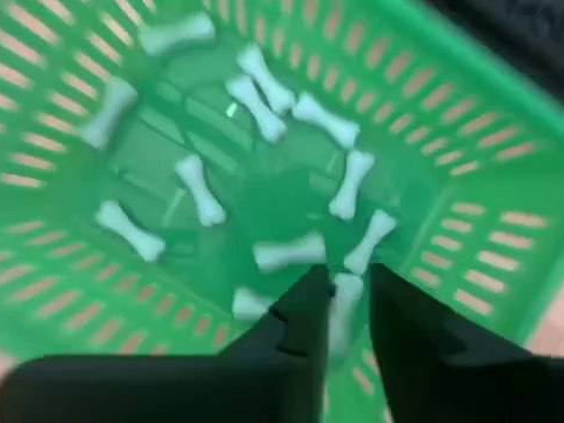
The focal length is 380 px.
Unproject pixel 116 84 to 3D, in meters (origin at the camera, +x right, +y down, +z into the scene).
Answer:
(-0.056, -0.043, 0.134)

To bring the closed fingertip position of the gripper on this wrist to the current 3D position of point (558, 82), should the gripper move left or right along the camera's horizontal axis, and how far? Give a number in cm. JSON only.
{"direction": "right", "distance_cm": 8.7}

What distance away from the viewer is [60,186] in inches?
5.33

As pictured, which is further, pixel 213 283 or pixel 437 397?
pixel 213 283

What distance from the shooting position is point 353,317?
0.452 ft

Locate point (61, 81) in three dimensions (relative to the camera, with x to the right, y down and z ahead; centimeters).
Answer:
(-7.2, -4.3, 13.0)

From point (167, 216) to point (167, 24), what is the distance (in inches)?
2.63

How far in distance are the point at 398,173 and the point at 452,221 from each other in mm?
26

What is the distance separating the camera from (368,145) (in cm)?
13.7

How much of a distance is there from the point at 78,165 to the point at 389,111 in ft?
0.361

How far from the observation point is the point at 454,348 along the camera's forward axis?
0.059 m

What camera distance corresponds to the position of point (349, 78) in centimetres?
13.3

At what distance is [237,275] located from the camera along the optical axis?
0.448 feet

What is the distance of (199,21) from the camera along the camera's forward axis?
0.133 meters

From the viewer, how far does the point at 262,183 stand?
13.5 centimetres

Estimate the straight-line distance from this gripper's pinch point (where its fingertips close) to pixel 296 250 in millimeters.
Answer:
31

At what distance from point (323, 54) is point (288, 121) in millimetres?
26

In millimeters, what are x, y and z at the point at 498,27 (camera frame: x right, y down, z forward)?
(80, -68, 134)

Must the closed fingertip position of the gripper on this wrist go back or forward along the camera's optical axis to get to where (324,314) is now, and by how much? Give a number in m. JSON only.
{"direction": "back", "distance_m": 0.034}

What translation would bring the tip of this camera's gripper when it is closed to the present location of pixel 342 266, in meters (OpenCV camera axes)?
(0.004, 0.001, 0.028)

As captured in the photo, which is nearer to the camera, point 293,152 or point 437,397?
point 437,397

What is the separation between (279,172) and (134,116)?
2.10 inches

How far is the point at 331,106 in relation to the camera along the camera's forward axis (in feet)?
0.446

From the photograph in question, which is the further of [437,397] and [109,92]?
[109,92]
